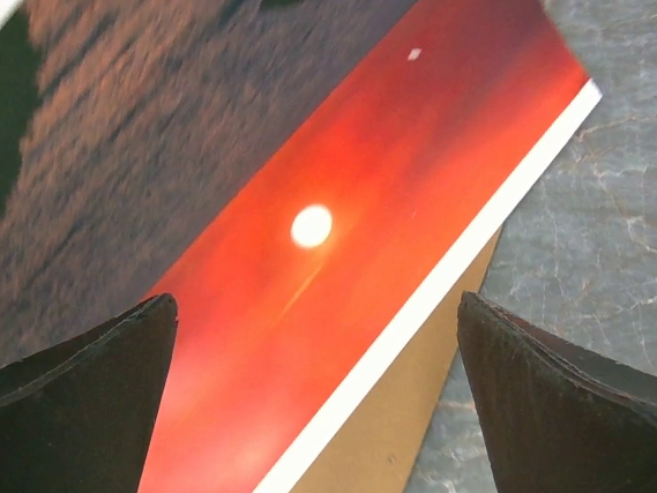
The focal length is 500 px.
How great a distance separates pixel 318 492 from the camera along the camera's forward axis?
307mm

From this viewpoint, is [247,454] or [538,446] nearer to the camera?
[538,446]

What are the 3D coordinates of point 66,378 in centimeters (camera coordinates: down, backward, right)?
(2.3, -8.4, -4.5)

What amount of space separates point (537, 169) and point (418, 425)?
19.0 centimetres

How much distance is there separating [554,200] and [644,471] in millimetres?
303

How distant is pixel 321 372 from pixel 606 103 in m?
0.273

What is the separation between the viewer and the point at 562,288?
32.4 centimetres

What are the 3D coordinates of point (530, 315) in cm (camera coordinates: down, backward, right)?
(4.5, -32.2, 12.9)

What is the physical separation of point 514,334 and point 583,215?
265mm

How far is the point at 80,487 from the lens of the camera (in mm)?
90

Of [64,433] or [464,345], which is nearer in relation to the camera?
[64,433]

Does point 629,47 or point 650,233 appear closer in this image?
point 650,233

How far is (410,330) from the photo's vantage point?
0.326 m

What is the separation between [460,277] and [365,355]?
8.1 cm

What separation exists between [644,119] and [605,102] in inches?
1.11

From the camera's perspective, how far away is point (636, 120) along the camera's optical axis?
34.8cm

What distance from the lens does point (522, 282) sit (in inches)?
12.91

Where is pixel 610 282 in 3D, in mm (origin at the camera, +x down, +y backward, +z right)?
(23, -322, 181)

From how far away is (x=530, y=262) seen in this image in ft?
1.084

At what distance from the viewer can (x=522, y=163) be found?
1.131 feet

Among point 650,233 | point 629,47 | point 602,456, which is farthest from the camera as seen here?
point 629,47

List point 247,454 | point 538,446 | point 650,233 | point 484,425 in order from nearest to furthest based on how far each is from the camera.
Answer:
point 538,446, point 484,425, point 247,454, point 650,233

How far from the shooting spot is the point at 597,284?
0.322 meters
